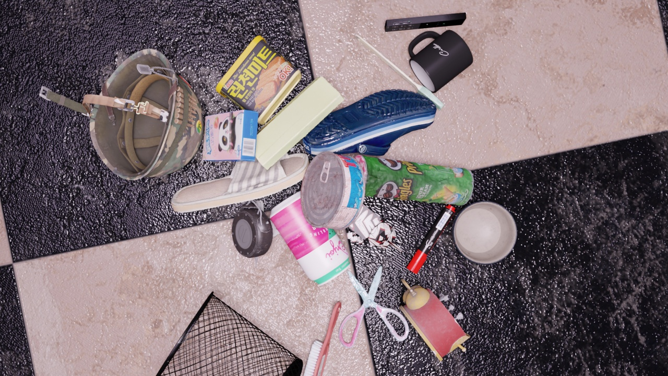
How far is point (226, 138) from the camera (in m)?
0.86
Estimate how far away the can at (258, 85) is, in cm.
90.3
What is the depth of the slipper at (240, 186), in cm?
89.0
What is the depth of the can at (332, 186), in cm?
81.4
